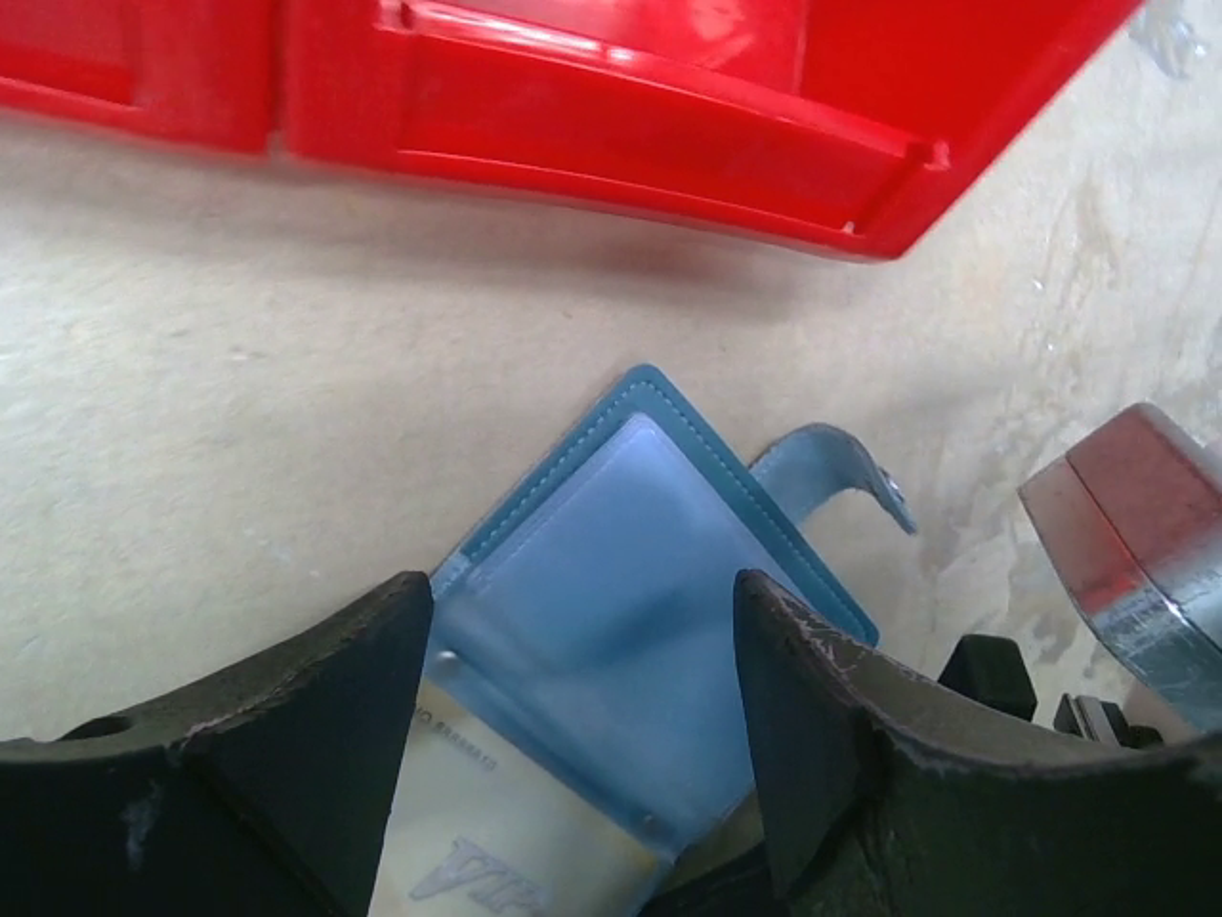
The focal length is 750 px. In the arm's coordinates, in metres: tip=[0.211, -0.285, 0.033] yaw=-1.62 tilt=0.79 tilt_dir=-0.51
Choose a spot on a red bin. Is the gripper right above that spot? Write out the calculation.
Red bin: at (631, 115)
Where the gripper would land: (552, 568)
Offset right in the image ≈ 0.000 m
Offset up in the image ≈ 0.083 m
Image right, in the arm's axes = (cos(yaw), sin(yaw)) = (cos(-1.62), sin(-1.62)) = (-0.049, -0.999)
Image up, in the arm's axes = (-sin(yaw), cos(yaw)) = (0.999, -0.049)
Move = offset right · image right + offset up · image up = 0.000 · (-0.049, -0.999) + 0.083 · (0.999, -0.049) = (0.083, -0.004) m
New position = tip + move = (0.211, -0.285) + (0.083, -0.004) = (0.294, -0.289) m
Distance to move = √(0.083² + (-0.004)²) = 0.083 m
Lined up (within 0.02 m)? 0.083 ≥ 0.02, so no
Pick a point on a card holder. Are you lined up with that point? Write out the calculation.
Card holder: at (611, 554)
Where the gripper would land: (552, 568)
Offset right in the image ≈ 0.014 m
Offset up in the image ≈ 0.002 m
Image right, in the arm's axes = (cos(yaw), sin(yaw)) = (cos(-1.62), sin(-1.62)) = (-0.049, -0.999)
Image up, in the arm's axes = (-sin(yaw), cos(yaw)) = (0.999, -0.049)
Move = offset right · image right + offset up · image up = 0.014 · (-0.049, -0.999) + 0.002 · (0.999, -0.049) = (0.001, -0.014) m
New position = tip + move = (0.211, -0.285) + (0.001, -0.014) = (0.212, -0.299) m
Distance to move = √(0.001² + (-0.014)²) = 0.014 m
Lined up (within 0.02 m)? 0.014 < 0.02, so yes
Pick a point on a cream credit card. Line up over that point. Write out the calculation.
Cream credit card: at (516, 831)
Where the gripper would land: (552, 568)
Offset right in the image ≈ -0.008 m
Offset up in the image ≈ -0.064 m
Image right, in the arm's axes = (cos(yaw), sin(yaw)) = (cos(-1.62), sin(-1.62)) = (-0.049, -0.999)
Image up, in the arm's axes = (-sin(yaw), cos(yaw)) = (0.999, -0.049)
Move = offset right · image right + offset up · image up = -0.008 · (-0.049, -0.999) + (-0.064) · (0.999, -0.049) = (-0.064, 0.011) m
New position = tip + move = (0.211, -0.285) + (-0.064, 0.011) = (0.147, -0.274) m
Distance to move = √((-0.064)² + 0.011²) = 0.065 m
Lined up before moving (within 0.02 m)? 0.065 ≥ 0.02, so no
